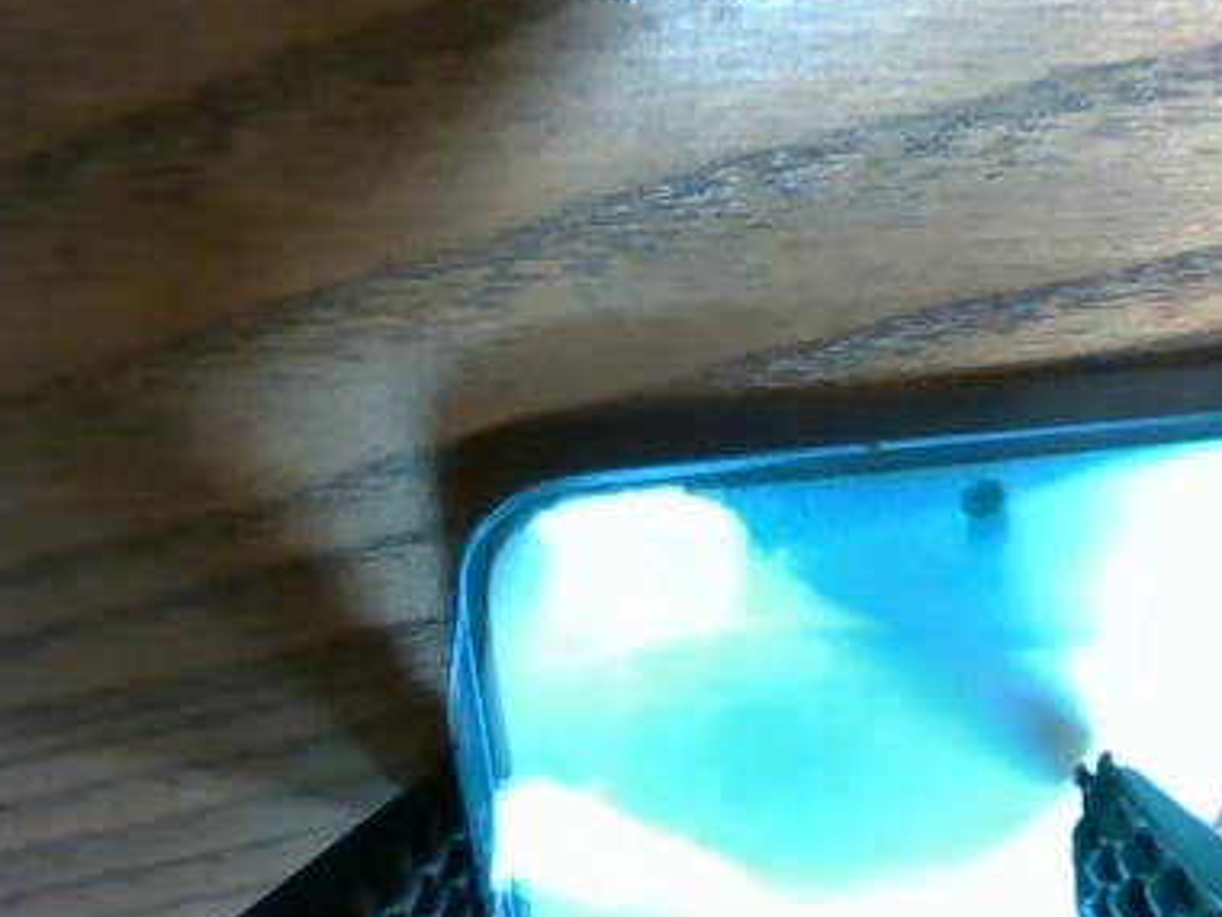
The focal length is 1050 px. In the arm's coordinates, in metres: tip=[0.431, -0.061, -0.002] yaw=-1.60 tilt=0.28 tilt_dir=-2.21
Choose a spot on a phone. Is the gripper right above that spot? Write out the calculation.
Phone: pixel (834, 603)
Going straight down, the gripper lands at: (736, 819)
Error right in the image ≈ 0.007 m
Error up in the image ≈ 0.025 m
Image right, in the arm's axes = (cos(yaw), sin(yaw)) = (cos(-1.60), sin(-1.60)) = (-0.029, -1.000)
Image up, in the arm's axes = (-sin(yaw), cos(yaw)) = (1.000, -0.029)
Move = error right * image right + error up * image up = 0.007 * (-0.029, -1.000) + 0.025 * (1.000, -0.029) = (0.025, -0.008) m
Goal = tip + move = (0.431, -0.061) + (0.025, -0.008) = (0.456, -0.069) m
Length of the move = sqrt(0.025^2 + (-0.008)^2) = 0.026 m
Lined up (within 0.02 m)? 0.026 >= 0.02, so no
